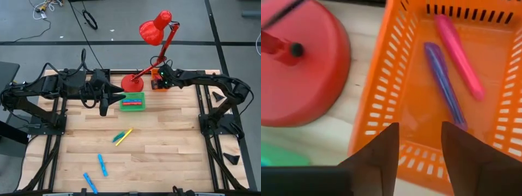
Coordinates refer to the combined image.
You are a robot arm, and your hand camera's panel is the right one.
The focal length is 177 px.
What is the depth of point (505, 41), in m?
0.159
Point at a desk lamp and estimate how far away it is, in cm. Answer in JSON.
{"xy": [286, 81], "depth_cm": 17.9}
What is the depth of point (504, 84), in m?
0.153
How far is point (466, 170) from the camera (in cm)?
7.2
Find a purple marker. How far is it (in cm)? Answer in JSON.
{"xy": [443, 81], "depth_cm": 16.1}
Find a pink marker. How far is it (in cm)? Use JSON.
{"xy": [459, 54], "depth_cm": 16.2}
